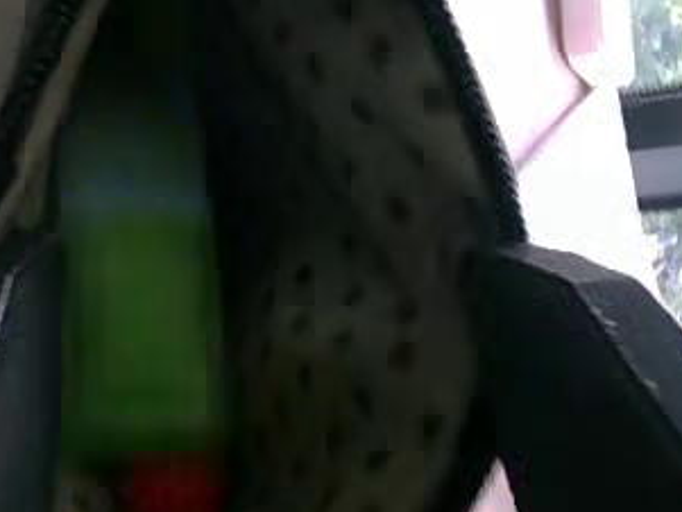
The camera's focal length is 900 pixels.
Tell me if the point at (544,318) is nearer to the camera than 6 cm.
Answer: No
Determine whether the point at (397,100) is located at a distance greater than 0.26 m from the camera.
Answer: No
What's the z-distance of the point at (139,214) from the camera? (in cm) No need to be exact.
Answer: Around 13 cm
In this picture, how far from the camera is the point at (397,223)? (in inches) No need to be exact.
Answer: Around 5 in
